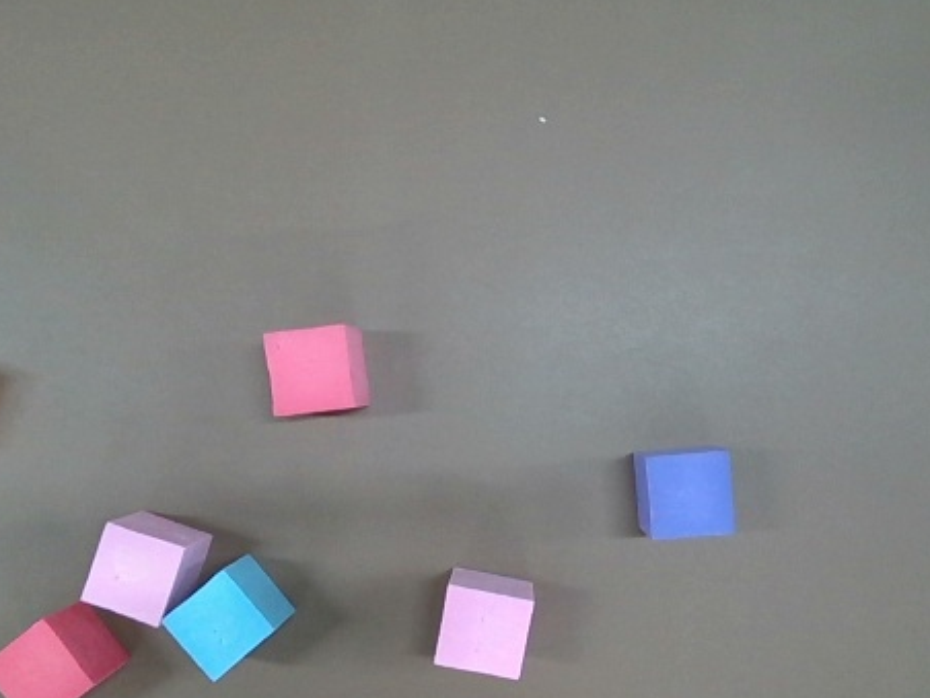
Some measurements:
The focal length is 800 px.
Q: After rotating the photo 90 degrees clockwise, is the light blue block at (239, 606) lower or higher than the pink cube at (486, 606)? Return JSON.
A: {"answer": "higher"}
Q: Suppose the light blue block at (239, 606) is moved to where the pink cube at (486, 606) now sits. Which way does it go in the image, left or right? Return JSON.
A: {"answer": "right"}
